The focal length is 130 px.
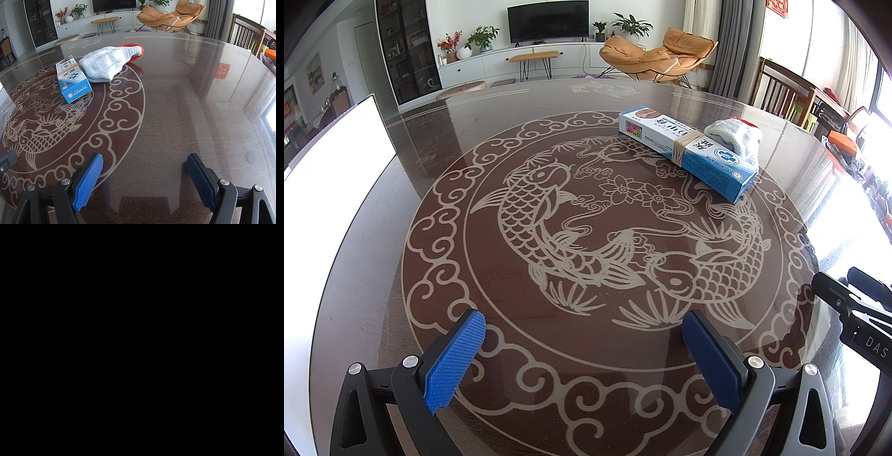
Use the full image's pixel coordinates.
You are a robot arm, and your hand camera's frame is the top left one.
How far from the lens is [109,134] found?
14.1cm

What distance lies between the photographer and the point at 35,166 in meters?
0.112

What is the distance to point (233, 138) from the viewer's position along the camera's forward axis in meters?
0.129

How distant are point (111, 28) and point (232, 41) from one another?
229.5 centimetres

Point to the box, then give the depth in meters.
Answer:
(73, 78), 0.171 meters

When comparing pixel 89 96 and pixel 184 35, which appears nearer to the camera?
pixel 89 96

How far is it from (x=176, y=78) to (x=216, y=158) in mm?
141

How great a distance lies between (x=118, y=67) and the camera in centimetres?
20.3

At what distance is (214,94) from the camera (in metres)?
0.181

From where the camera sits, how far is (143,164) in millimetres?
117

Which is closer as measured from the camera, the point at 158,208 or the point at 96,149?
the point at 158,208

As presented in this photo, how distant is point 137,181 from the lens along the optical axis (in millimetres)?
106

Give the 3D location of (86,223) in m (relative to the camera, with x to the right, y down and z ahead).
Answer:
(-0.048, 0.098, 0.078)

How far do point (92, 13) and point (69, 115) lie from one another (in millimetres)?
3081

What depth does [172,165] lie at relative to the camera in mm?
115

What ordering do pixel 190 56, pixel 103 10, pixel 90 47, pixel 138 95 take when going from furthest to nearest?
pixel 103 10, pixel 90 47, pixel 190 56, pixel 138 95

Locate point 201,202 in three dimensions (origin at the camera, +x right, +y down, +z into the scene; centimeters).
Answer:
(5.6, 8.1, 8.7)

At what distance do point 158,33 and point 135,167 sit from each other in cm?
44.1
